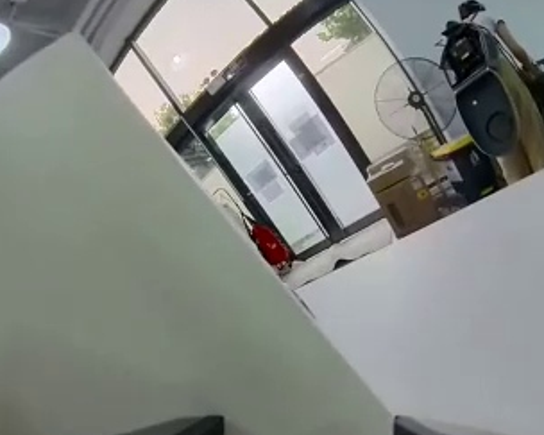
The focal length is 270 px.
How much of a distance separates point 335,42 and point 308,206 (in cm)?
200.7

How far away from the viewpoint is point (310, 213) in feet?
11.692

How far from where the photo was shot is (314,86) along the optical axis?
122.97 inches

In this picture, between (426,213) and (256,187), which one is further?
(256,187)

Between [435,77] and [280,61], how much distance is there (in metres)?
1.774

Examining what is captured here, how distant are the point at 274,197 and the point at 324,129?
1095 mm

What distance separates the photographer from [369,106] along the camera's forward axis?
2.966 metres

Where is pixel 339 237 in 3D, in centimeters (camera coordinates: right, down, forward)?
(88.3, 24.3, 349.3)

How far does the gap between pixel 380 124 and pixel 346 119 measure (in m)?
0.394

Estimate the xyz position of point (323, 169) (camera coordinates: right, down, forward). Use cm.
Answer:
(62.2, -61.0, 336.0)

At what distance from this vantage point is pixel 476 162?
192.0 cm

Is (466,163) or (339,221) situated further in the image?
(339,221)

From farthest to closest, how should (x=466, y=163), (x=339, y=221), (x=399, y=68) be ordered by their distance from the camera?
(x=339, y=221) → (x=399, y=68) → (x=466, y=163)

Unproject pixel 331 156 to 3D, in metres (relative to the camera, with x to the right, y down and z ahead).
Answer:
(0.713, -0.753, 3.274)

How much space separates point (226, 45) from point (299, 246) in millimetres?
2834

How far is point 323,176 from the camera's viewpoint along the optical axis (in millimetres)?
3383

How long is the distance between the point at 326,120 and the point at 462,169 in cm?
168.7

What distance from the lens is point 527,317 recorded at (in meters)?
0.117

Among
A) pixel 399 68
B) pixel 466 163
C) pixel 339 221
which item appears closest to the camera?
pixel 466 163

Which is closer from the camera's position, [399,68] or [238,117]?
[399,68]

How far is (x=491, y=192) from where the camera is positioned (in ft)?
6.339

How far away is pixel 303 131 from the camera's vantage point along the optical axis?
332.7 cm

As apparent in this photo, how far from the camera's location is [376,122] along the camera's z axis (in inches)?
117.16
